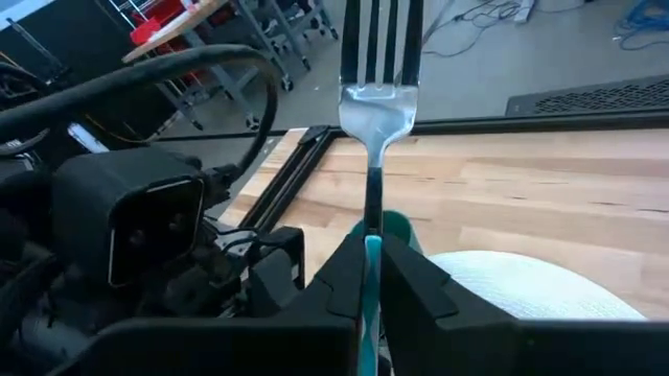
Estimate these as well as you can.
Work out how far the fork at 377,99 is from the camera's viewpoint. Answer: About 11.5 centimetres.
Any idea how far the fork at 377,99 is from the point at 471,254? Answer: About 35.6 centimetres.
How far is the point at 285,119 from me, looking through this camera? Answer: About 284.9 centimetres.
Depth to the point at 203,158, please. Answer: About 312.7 centimetres.
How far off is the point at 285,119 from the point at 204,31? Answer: About 151.5 centimetres.
